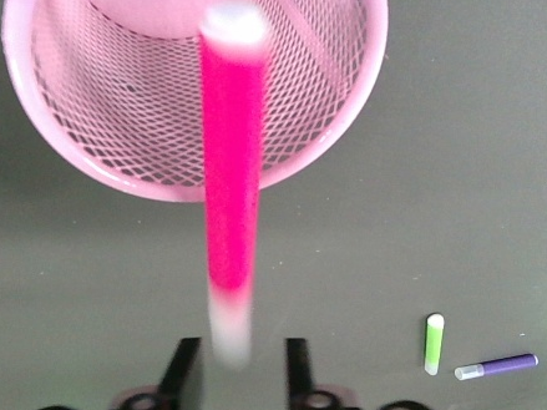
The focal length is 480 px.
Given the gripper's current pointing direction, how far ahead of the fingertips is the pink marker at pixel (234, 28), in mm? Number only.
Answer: 32
